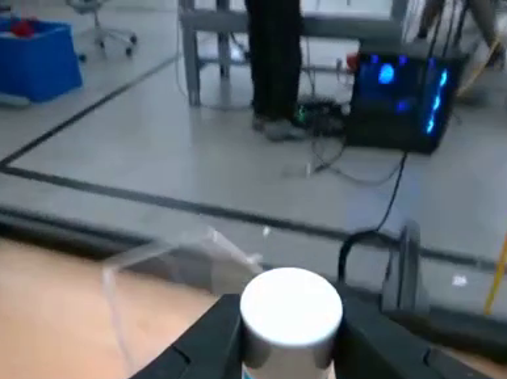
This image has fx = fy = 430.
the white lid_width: 2.3 cm
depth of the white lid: 9.6 cm
